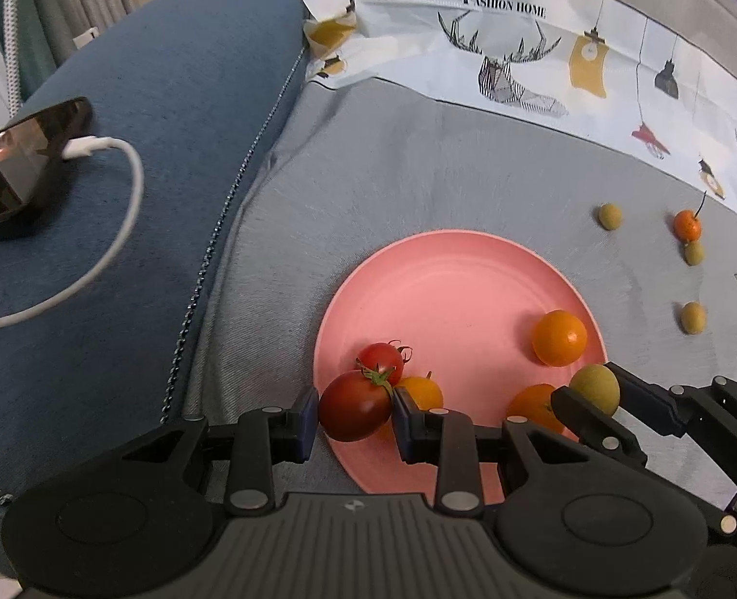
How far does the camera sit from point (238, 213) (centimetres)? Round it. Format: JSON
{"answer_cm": 26}
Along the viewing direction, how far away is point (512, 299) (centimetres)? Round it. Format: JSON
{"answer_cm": 24}
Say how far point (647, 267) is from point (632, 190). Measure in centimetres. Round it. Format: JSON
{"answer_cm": 11}
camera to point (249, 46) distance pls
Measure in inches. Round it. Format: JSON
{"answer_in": 9}
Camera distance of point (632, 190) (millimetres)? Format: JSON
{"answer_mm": 319}
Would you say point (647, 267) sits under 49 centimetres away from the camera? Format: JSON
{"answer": true}
